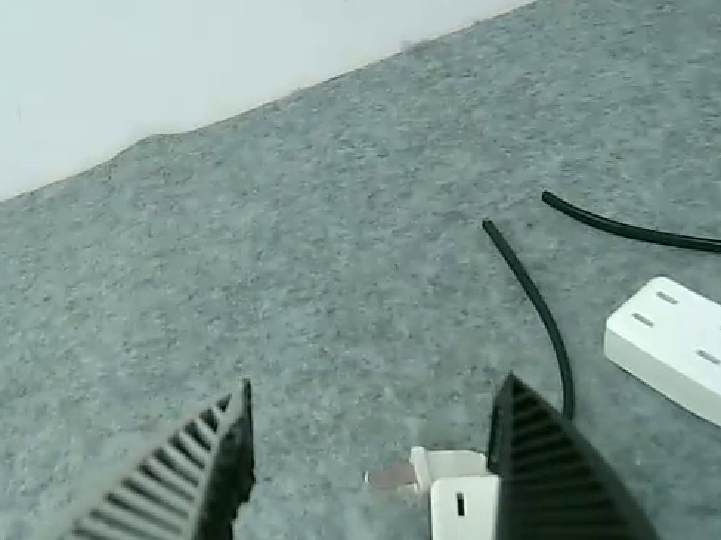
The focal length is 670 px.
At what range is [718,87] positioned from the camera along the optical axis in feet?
1.089

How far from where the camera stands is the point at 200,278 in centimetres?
33.7

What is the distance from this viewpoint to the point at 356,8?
42.7 centimetres

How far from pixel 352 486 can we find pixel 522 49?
0.948 feet

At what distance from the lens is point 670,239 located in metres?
0.266

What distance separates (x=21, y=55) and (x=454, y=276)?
303mm

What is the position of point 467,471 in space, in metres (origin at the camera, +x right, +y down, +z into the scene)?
(0.034, 0.063, 0.211)

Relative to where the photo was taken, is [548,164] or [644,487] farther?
[548,164]

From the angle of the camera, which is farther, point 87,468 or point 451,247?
point 451,247

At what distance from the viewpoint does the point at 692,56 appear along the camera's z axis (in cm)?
35.6

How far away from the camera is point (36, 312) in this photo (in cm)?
35.5

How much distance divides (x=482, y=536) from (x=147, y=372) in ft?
0.574

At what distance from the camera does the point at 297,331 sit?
293mm

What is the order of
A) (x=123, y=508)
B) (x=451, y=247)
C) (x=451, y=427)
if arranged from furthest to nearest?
(x=451, y=247) > (x=451, y=427) > (x=123, y=508)

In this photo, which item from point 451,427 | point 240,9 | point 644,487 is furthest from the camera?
point 240,9

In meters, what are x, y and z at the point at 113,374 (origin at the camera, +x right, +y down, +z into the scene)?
(-0.115, 0.049, 0.305)

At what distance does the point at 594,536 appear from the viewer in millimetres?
84

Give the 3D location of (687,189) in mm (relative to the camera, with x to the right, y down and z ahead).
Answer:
(137, -34, 290)

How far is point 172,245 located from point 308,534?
195 mm

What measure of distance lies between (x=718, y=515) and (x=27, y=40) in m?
0.420

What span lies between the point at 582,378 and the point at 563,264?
0.187 feet

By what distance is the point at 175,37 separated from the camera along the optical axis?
41.4cm
